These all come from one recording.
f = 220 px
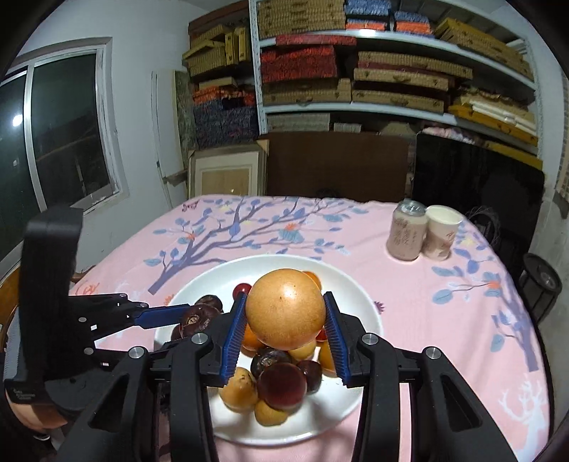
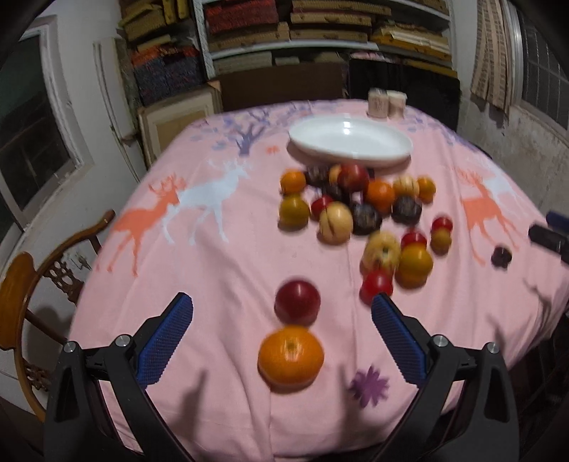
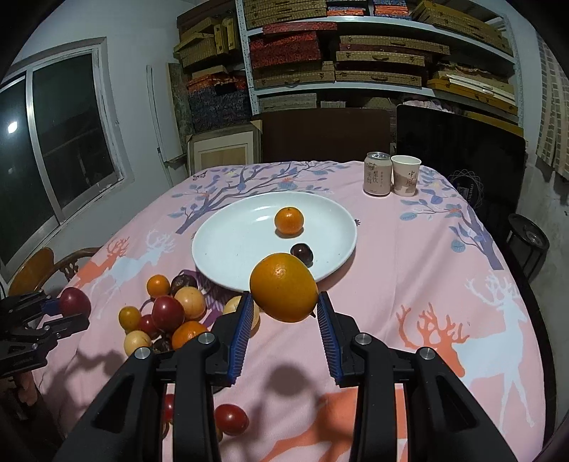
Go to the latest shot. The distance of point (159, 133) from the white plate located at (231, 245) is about 1490 mm.
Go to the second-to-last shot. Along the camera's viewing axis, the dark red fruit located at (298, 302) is 166 mm out.
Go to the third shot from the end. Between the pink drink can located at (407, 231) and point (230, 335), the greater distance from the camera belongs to the pink drink can located at (407, 231).
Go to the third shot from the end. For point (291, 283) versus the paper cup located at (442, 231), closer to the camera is point (291, 283).
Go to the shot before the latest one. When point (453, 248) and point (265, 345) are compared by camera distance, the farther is point (453, 248).
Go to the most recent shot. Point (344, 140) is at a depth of 1209 mm.
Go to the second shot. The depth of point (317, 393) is 131 mm.
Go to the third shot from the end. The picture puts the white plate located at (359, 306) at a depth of 246 mm.
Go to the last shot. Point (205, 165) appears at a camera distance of 1506 mm.
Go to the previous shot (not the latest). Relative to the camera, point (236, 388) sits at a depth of 138 mm.
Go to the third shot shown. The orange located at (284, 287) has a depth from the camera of 109 mm.
